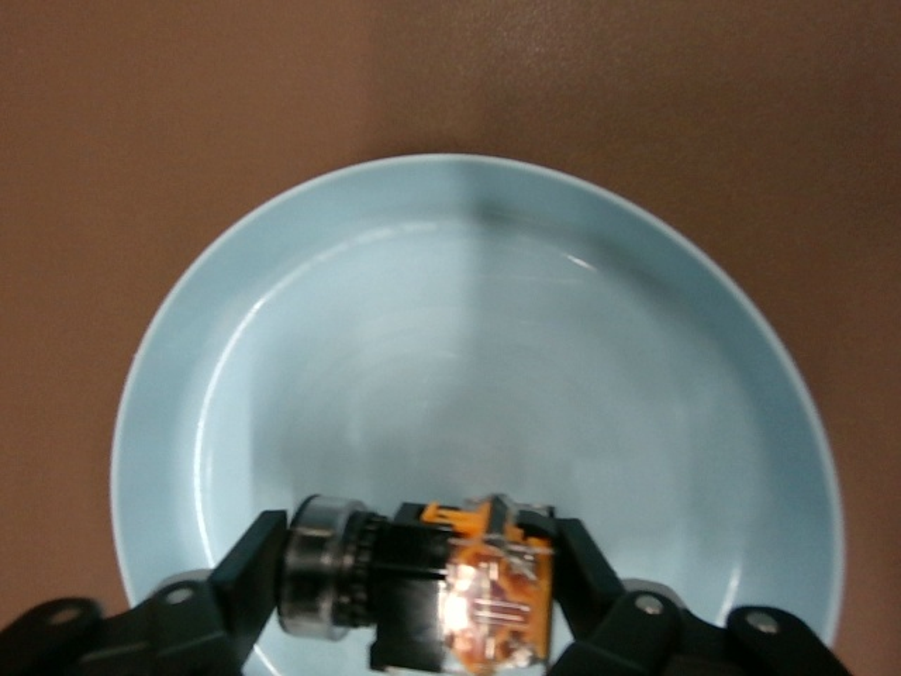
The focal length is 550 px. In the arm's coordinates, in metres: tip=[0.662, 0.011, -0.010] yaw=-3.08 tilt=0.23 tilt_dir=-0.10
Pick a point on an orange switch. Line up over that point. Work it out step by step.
Orange switch: pixel (421, 583)
Going straight down, the gripper lands at: (420, 550)
Offset right in the image ~ 0.013 m
Offset up in the image ~ 0.011 m (measured in the arm's xy plane; from this camera angle, the point appears below the landing spot)
Image right, in the arm's axes = (cos(yaw), sin(yaw)) = (cos(-3.08), sin(-3.08)) = (-0.998, -0.062)
Image up, in the arm's axes = (-sin(yaw), cos(yaw)) = (0.062, -0.998)
Move = offset right * image right + offset up * image up = 0.013 * (-0.998, -0.062) + 0.011 * (0.062, -0.998) = (-0.012, -0.012) m
Target = tip + move = (0.662, 0.011) + (-0.012, -0.012) = (0.650, -0.001) m
Length of the move = sqrt((-0.012)**2 + (-0.012)**2) = 0.017 m
Lined up before moving (within 0.02 m)? 0.017 < 0.02, so yes
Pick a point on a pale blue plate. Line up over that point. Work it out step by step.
Pale blue plate: pixel (465, 323)
Going straight down, the gripper lands at: (420, 550)
Offset right in the image ~ 0.017 m
Offset up in the image ~ 0.068 m
Image right, in the arm's axes = (cos(yaw), sin(yaw)) = (cos(-3.08), sin(-3.08)) = (-0.998, -0.062)
Image up, in the arm's axes = (-sin(yaw), cos(yaw)) = (0.062, -0.998)
Move = offset right * image right + offset up * image up = 0.017 * (-0.998, -0.062) + 0.068 * (0.062, -0.998) = (-0.013, -0.069) m
Target = tip + move = (0.662, 0.011) + (-0.013, -0.069) = (0.649, -0.058) m
Length of the move = sqrt((-0.013)**2 + (-0.069)**2) = 0.070 m
Lined up before moving (within 0.02 m)? 0.070 >= 0.02, so no
